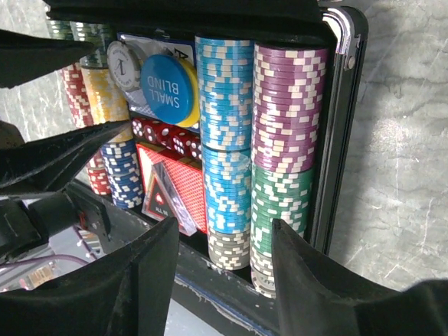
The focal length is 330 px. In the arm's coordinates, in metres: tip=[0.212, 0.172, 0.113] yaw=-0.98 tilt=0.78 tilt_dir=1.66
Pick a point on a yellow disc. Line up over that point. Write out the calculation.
Yellow disc: at (191, 120)
Where the gripper would land: (299, 172)
Gap right in the image ≈ -0.094 m
Gap up in the image ≈ 0.009 m
Image right, in the arm's axes = (cos(yaw), sin(yaw)) = (cos(-0.98), sin(-0.98)) = (0.557, -0.830)
Image up, in the arm's axes = (-sin(yaw), cos(yaw)) = (0.830, 0.557)
Move = gap right × image right + gap up × image up = -0.094 × (0.557, -0.830) + 0.009 × (0.830, 0.557) = (-0.045, 0.083) m
Goal = tip + move = (0.212, 0.172) + (-0.045, 0.083) = (0.167, 0.255) m
Distance to move = √((-0.045)² + 0.083²) = 0.094 m
Lined up to begin with (within 0.02 m)? 0.094 ≥ 0.02, so no
